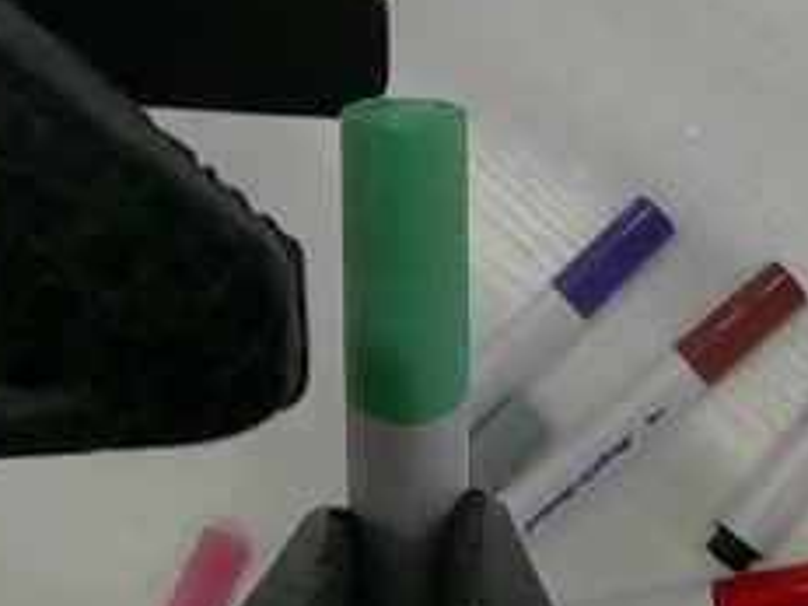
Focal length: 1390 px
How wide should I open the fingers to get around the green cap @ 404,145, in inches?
0.5
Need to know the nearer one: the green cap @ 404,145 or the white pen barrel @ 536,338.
green cap
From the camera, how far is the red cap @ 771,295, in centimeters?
30.5
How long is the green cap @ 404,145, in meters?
0.031
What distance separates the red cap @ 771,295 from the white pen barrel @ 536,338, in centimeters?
5.4
